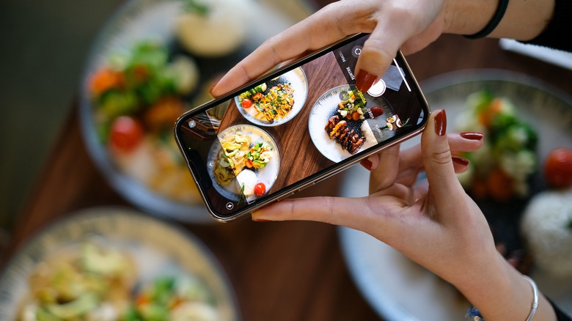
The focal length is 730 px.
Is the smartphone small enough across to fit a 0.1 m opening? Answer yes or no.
yes

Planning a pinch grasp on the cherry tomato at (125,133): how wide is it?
The real width of the cherry tomato at (125,133) is roughly 0.029 m.

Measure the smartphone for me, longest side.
From one end to the other, the smartphone is roughly 0.141 m.

